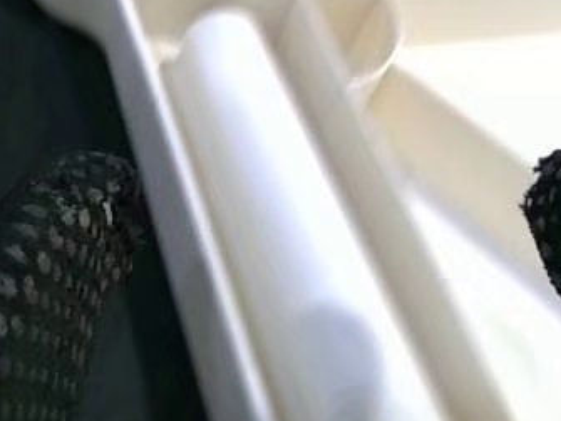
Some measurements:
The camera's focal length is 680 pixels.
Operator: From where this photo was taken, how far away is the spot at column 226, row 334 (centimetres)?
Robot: 13.7 cm
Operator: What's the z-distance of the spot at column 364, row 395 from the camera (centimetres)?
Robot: 12.2 cm
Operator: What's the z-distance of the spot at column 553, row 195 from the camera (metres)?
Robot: 0.093 m
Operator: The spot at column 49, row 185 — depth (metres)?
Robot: 0.082 m
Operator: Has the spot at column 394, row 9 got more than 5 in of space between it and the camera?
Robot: yes
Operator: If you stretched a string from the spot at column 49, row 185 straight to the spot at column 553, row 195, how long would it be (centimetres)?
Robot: 6.6 cm
